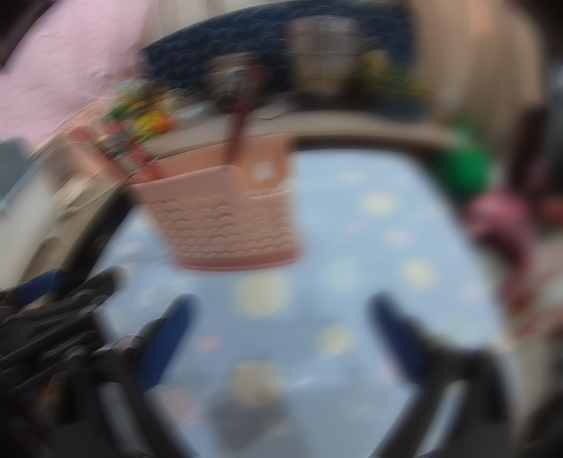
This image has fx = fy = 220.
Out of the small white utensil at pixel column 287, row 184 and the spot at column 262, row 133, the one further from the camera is the spot at column 262, row 133.
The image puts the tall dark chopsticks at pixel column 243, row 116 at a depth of 8 in.
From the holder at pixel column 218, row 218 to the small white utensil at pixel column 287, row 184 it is 3 in.
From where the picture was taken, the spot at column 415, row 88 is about 18 in away.
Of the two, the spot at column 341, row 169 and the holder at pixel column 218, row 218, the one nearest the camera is the holder at pixel column 218, row 218.
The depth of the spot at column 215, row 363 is 8 in.
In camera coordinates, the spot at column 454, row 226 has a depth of 11 in.
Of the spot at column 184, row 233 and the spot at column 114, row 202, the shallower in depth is the spot at column 184, row 233.
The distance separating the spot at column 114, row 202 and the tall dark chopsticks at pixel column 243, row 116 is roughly 24 in.
